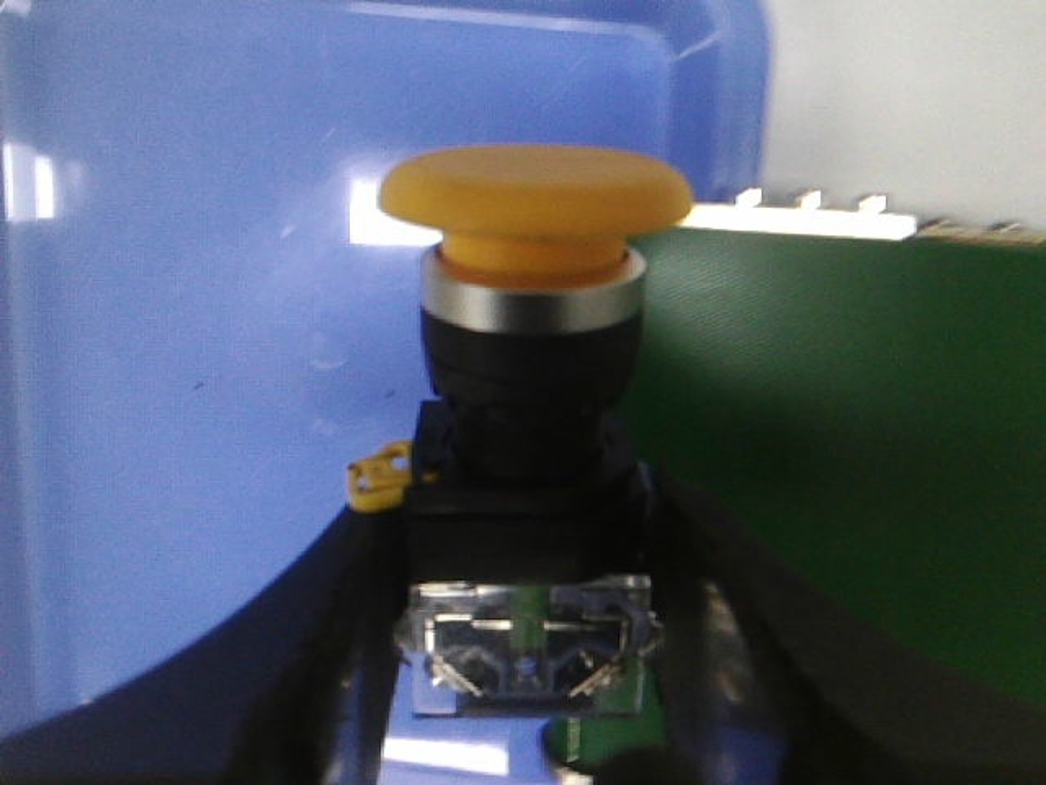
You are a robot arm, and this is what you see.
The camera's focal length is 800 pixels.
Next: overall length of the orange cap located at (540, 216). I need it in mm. 37mm
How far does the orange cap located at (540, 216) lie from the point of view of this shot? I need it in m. 0.096m
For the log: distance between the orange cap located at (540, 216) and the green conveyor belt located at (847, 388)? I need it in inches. 5.1in
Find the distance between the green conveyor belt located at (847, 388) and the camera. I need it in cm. 19.8cm
